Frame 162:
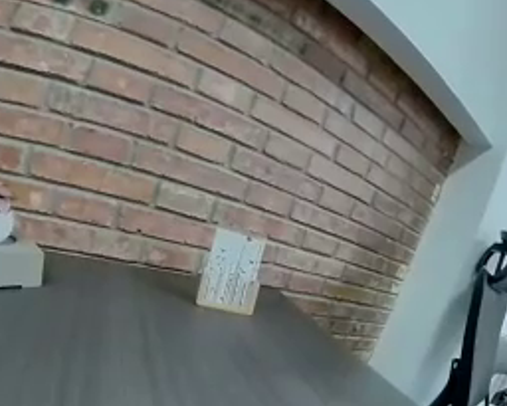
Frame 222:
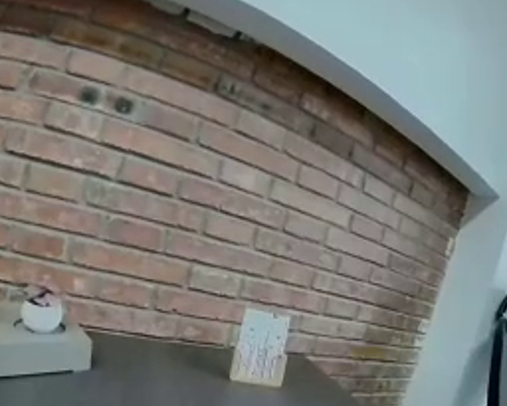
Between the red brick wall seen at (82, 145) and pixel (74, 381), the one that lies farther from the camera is the red brick wall seen at (82, 145).
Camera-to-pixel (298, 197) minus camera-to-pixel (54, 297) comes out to 12.9 inches.
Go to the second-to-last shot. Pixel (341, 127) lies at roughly 29.9 inches from the camera.
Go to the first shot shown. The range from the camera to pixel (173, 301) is 18.6 inches.
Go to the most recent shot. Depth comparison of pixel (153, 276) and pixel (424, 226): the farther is pixel (424, 226).
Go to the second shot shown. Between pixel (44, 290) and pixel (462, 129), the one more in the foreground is pixel (44, 290).
